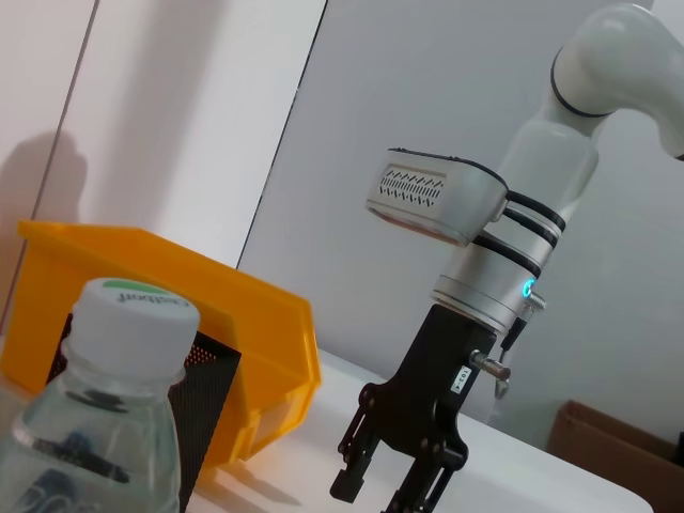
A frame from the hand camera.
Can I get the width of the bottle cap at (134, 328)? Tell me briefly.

Maybe 3.2 cm.

